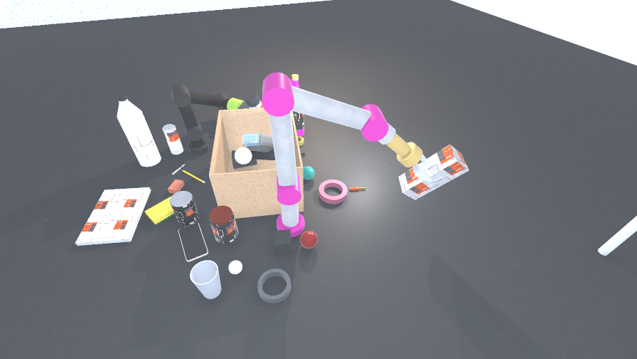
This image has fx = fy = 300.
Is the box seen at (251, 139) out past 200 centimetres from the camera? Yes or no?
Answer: No
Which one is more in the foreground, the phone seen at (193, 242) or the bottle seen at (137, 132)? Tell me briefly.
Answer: The phone, I think.
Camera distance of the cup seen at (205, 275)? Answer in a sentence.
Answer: The depth is 89.5 centimetres.
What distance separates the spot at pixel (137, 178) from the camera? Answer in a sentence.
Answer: The camera is 125.3 centimetres from the spot at pixel (137, 178).
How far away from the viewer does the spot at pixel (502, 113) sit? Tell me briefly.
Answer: Maybe 171.9 centimetres.
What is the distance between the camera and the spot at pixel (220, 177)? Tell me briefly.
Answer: Approximately 97.0 centimetres.
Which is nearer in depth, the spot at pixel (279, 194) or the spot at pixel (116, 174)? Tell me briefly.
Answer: Closer: the spot at pixel (279, 194)
